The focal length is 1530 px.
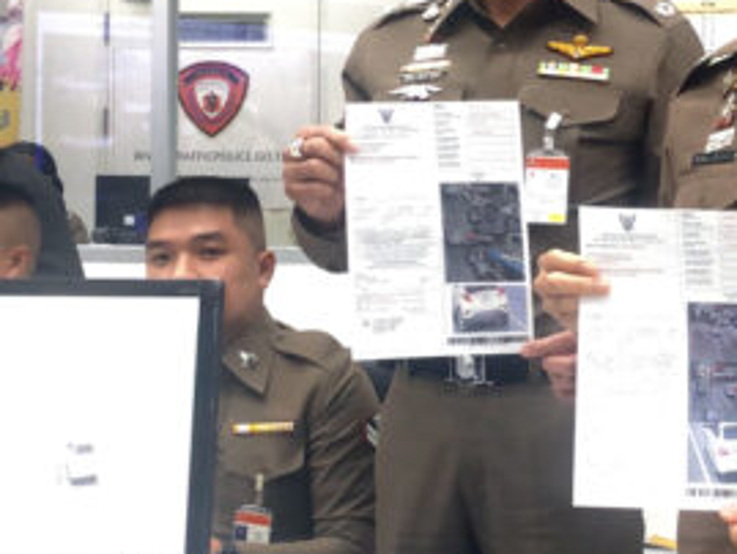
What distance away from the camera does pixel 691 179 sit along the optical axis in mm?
1750

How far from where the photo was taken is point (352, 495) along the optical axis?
2645 mm

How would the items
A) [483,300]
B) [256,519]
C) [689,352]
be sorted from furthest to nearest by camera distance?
1. [256,519]
2. [483,300]
3. [689,352]

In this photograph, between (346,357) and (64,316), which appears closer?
(64,316)

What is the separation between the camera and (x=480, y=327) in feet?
6.86

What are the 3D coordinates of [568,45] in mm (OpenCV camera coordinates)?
(307, -358, 2332)

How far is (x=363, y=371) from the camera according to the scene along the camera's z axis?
9.11 feet

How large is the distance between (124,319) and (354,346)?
46cm

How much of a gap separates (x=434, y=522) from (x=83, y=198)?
135 inches

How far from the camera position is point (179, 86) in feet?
17.2

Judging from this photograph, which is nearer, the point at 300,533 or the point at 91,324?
the point at 91,324

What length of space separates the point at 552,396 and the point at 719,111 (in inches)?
24.2

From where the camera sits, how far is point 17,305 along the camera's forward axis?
1808 mm

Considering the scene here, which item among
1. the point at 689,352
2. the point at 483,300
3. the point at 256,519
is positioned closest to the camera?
the point at 689,352

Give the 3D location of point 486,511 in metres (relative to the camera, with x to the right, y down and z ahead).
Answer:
(0.18, 0.35, 2.28)

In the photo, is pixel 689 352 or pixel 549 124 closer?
pixel 689 352

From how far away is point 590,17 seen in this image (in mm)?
2325

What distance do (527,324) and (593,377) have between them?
486 mm

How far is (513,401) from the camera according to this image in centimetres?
225

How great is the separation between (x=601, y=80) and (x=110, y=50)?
349 cm

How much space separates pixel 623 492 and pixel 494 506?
2.34ft

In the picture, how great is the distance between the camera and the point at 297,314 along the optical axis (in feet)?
16.6

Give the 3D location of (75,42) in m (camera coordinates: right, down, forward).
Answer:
(-1.03, -0.84, 5.60)
